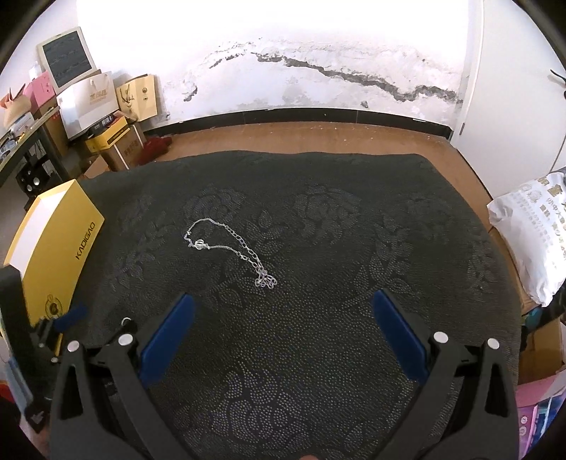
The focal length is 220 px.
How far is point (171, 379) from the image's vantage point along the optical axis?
162mm

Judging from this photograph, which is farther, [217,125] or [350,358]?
[217,125]

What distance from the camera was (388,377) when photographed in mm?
155

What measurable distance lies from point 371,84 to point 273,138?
759 millimetres

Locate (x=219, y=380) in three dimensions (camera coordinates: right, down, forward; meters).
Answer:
(-0.062, 0.142, 0.165)

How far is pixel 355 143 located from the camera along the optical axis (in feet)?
3.882

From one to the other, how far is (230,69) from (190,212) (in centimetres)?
131.4

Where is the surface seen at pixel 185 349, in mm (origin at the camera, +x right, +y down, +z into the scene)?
(-102, 121, 184)

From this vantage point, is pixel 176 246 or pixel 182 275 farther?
pixel 176 246

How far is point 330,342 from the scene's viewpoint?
0.185 metres

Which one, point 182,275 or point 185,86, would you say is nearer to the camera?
point 182,275

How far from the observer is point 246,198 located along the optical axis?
1.009 ft

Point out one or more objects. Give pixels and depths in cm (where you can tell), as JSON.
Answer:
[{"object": "necklace", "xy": [230, 247]}, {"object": "wooden floor", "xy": [318, 138], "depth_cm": 122.8}, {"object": "white printed bag", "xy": [531, 233]}, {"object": "box", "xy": [53, 255]}, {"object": "cloth", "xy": [318, 230], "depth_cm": 26.4}]

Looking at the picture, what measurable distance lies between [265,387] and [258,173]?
29.8 centimetres

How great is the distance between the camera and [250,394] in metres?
0.158

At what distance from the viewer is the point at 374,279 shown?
0.220m

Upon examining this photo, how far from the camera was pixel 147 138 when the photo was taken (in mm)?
1311

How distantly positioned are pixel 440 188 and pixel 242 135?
128.9cm
